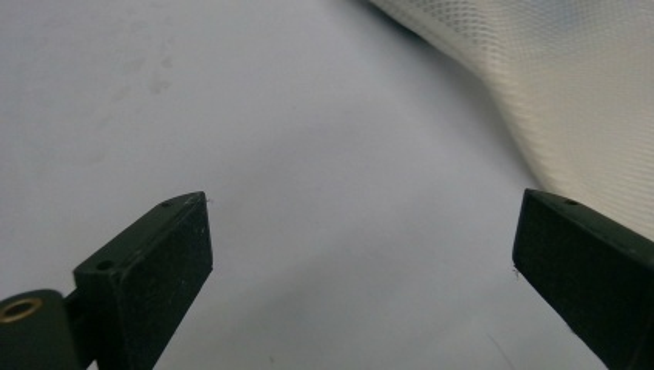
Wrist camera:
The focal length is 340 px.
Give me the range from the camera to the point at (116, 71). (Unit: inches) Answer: Roughly 8.3 in
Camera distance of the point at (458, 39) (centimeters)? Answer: Roughly 16.6 cm
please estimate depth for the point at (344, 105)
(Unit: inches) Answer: Roughly 7.4 in
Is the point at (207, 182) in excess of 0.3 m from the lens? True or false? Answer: False
